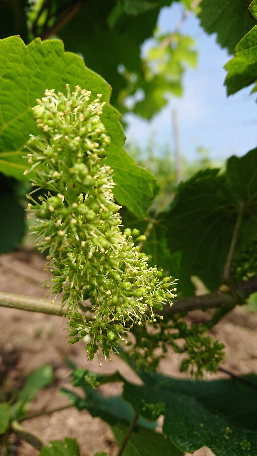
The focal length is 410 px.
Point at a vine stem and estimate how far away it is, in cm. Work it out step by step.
Position in the image: (233, 246)
Edge pixels: (225, 284), (242, 202)
Apparent span = √((242 − 225)² + (284 − 202)²) = 84 px
Actual span ≈ 5.0 cm
Distance = focal length × actual span / apparent span = 410 × 5.0 / 84 = 24.4 cm
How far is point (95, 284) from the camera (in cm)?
16.1
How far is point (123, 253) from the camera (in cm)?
16.9
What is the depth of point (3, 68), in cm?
20.0
